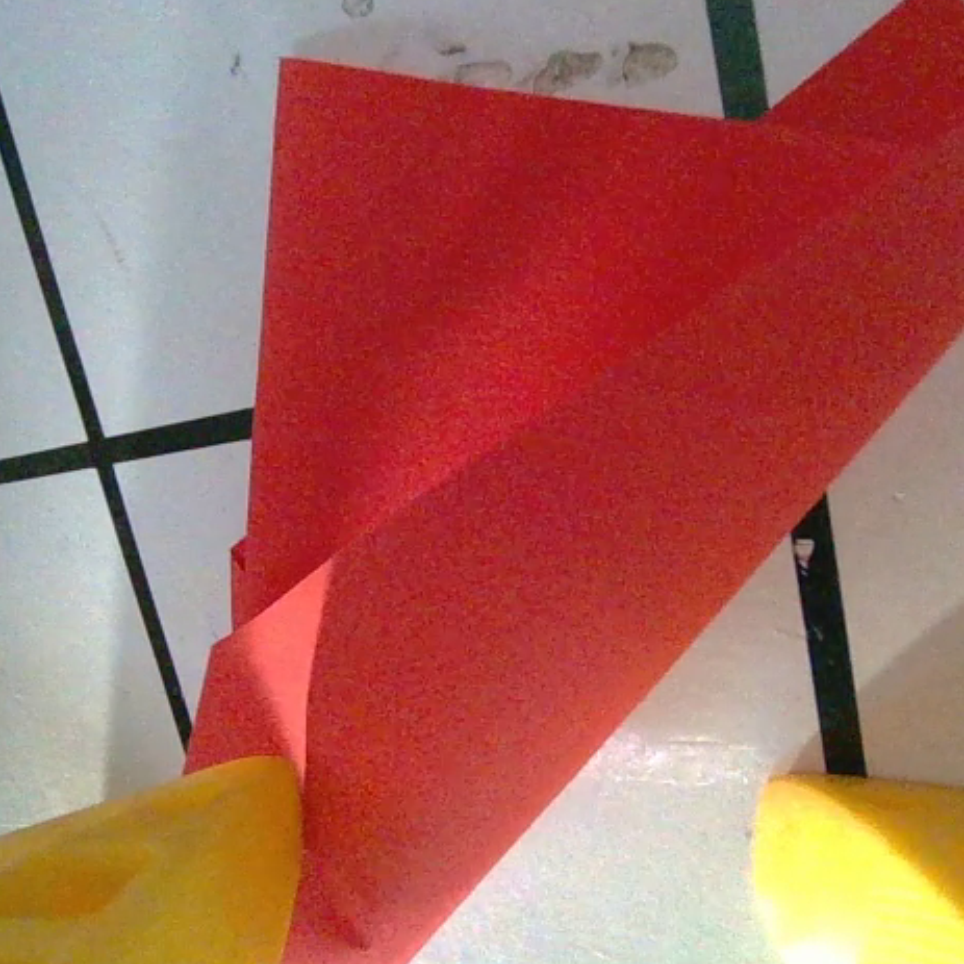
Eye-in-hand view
**Question:** how far r the fingers from the paper plane located at <544, 463>
**Answer:** 4.0 cm.

